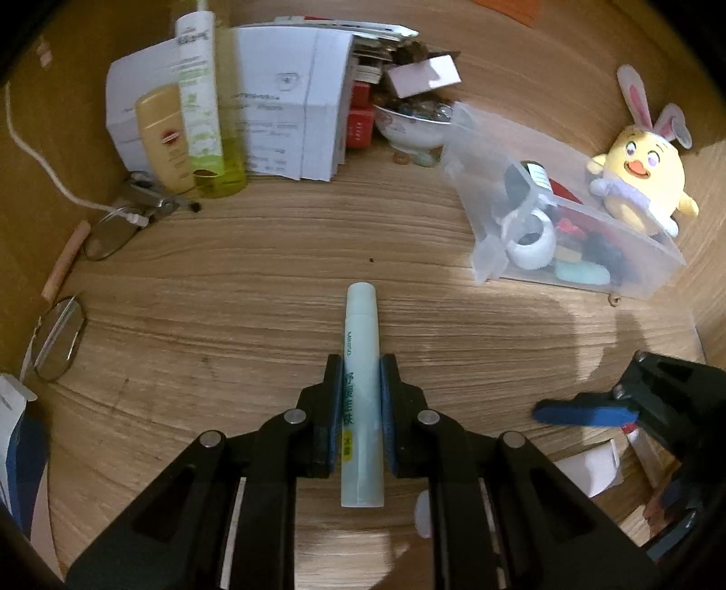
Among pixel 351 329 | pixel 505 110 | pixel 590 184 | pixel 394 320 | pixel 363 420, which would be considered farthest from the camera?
pixel 505 110

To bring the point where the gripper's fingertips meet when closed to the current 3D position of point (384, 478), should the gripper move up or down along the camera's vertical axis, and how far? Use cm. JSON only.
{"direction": "down", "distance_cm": 3.7}

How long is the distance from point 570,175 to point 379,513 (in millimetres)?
370

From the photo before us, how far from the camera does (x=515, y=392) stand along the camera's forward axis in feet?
0.42

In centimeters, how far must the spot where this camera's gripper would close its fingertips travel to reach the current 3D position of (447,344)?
4.9

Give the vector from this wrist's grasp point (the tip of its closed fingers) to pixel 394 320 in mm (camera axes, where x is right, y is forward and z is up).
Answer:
(18, 19, 20)

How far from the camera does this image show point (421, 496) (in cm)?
9.4

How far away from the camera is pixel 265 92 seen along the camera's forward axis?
0.16 m

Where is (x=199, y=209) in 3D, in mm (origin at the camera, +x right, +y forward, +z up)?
(-132, 190, 68)

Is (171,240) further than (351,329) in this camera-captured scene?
Yes

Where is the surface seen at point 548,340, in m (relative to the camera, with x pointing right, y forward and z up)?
(0.122, 0.151, -0.031)

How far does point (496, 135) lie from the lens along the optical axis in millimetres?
224

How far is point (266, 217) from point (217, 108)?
0.308ft

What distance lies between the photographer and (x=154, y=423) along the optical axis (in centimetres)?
9.8

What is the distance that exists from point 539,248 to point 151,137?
0.29 metres

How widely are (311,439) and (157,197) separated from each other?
0.23 m

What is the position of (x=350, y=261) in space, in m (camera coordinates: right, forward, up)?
(-0.008, 0.173, 0.020)

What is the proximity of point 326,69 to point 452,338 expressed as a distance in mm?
192

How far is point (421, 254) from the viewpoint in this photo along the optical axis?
0.18 meters

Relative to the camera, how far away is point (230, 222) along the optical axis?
0.18 metres

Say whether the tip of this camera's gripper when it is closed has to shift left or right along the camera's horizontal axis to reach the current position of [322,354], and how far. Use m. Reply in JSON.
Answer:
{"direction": "left", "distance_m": 0.019}

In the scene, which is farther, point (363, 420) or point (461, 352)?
point (461, 352)

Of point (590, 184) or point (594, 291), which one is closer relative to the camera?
point (594, 291)

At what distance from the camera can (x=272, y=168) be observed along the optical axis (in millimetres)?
215

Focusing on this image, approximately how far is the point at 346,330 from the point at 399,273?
58 millimetres

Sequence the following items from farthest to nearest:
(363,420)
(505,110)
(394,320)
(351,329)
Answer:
(505,110) > (394,320) > (351,329) > (363,420)

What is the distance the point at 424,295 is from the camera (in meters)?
0.16
